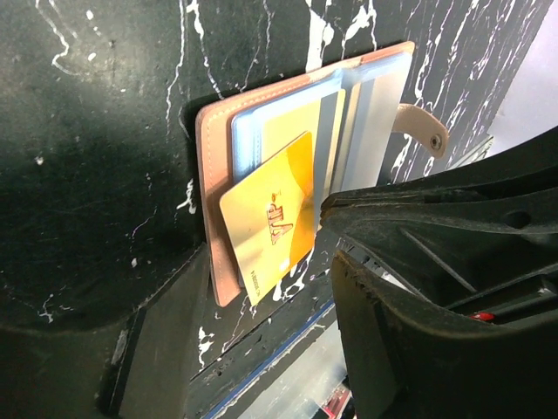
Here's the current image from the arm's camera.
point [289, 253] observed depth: 7 in
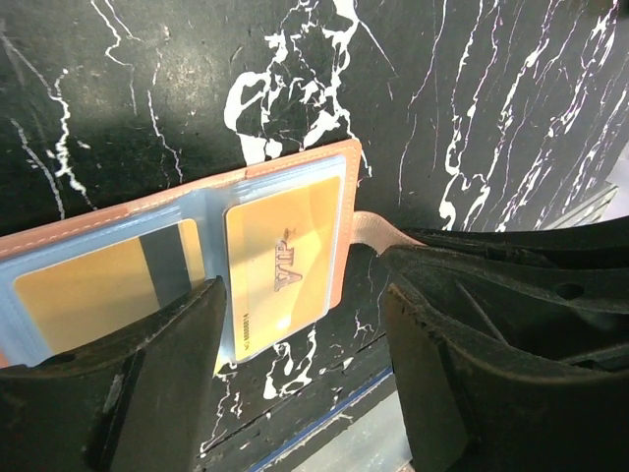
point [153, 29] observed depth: 4 in
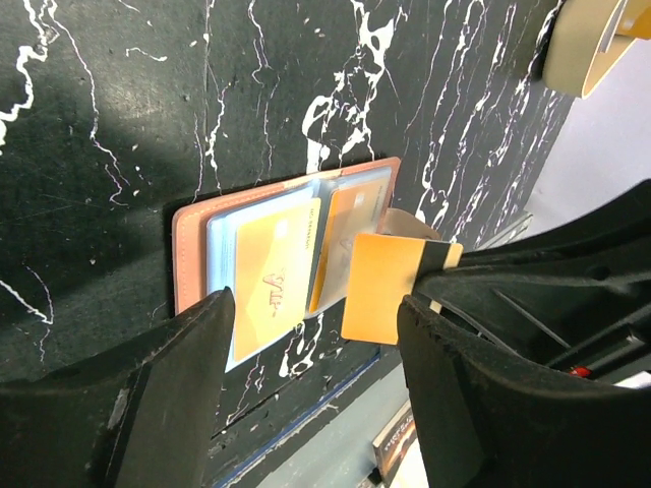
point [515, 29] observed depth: 12 in
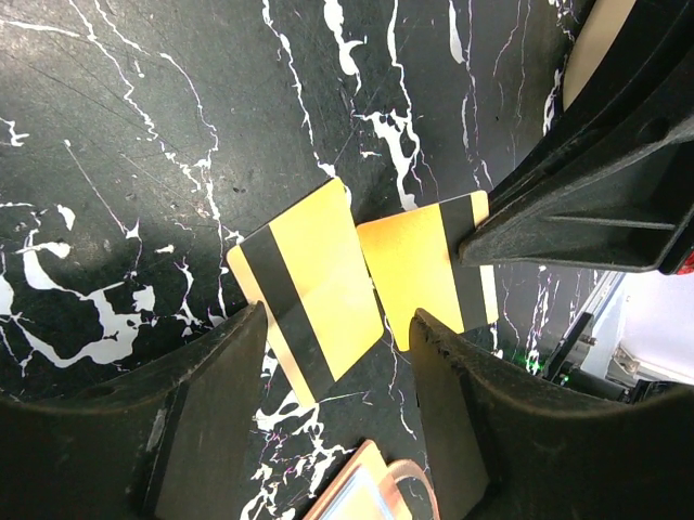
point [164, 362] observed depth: 4 in
